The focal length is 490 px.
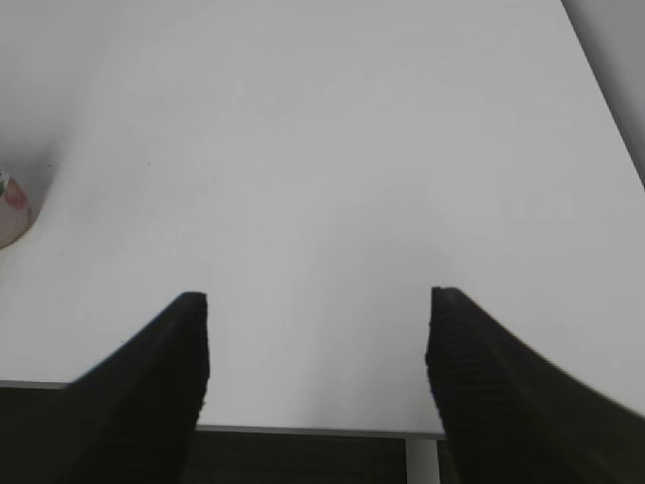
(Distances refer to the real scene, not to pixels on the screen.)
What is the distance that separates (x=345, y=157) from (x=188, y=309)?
370 millimetres

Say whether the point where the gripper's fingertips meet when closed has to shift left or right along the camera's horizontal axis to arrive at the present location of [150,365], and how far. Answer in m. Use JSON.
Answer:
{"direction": "left", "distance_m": 0.029}

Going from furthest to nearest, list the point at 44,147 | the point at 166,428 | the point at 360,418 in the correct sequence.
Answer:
the point at 44,147 → the point at 360,418 → the point at 166,428

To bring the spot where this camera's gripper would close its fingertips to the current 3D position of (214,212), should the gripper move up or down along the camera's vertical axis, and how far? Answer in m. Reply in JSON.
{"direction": "up", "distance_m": 0.035}

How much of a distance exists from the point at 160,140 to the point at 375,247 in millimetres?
238

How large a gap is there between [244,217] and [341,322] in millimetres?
128

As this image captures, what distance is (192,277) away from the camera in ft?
1.29

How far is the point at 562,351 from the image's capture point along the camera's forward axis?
1.149 ft

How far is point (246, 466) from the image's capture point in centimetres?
105.9

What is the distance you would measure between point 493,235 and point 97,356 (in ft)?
1.04

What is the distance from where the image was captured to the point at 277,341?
14.22 inches

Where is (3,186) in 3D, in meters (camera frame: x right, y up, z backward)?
(-0.256, 0.030, -0.397)

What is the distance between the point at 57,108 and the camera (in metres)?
0.51

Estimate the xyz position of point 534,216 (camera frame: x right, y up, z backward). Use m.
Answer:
(0.176, 0.006, -0.417)

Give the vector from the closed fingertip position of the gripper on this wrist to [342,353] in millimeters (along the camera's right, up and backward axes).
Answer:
(13, -68, -233)

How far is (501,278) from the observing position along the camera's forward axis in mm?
384

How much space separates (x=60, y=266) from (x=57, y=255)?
0.040 ft

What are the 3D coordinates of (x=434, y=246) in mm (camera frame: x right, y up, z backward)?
(90, -19, -403)

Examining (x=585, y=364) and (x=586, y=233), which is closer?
(x=585, y=364)

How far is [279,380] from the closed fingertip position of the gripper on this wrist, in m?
0.24

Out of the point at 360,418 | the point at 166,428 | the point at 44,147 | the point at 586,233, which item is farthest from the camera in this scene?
the point at 44,147

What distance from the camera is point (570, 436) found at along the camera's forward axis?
0.06m

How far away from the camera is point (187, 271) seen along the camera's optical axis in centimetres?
39.8

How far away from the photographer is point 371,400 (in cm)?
33.5

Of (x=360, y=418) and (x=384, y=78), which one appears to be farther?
(x=384, y=78)

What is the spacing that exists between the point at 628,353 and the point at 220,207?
33.3 centimetres

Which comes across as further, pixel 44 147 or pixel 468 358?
pixel 44 147
